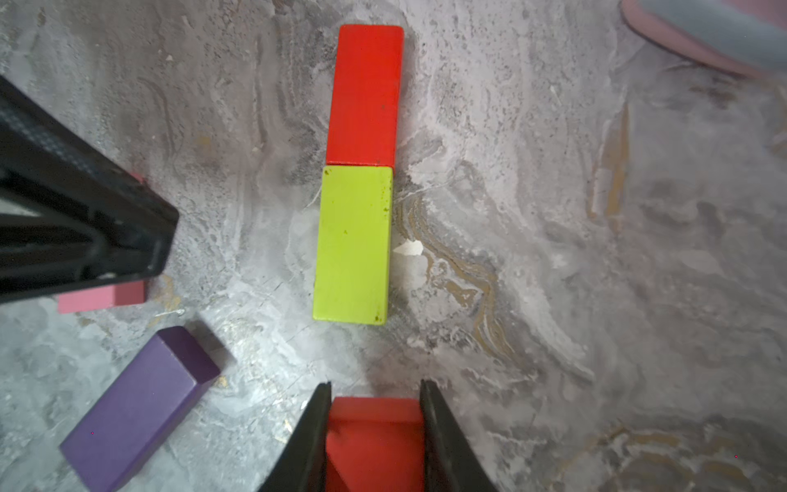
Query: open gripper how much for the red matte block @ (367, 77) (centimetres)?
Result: 2.9
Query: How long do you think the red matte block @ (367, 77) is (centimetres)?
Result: 6.0
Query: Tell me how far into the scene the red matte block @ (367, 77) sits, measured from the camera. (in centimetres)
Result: 12.0
